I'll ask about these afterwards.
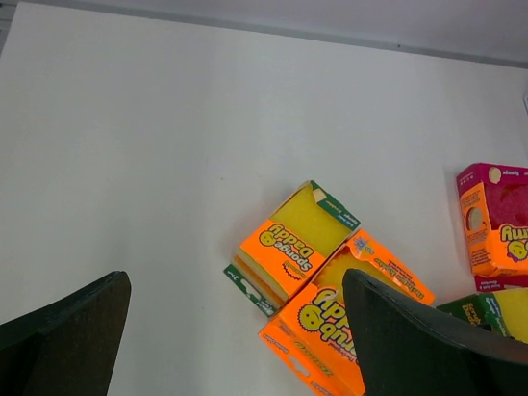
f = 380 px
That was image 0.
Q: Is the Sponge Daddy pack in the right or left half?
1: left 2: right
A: 2: right
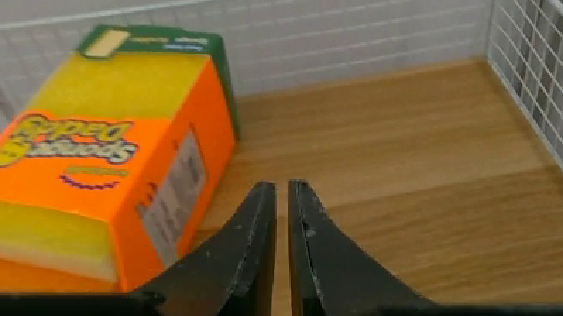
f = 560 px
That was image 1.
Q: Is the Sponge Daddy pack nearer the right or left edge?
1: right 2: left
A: 2: left
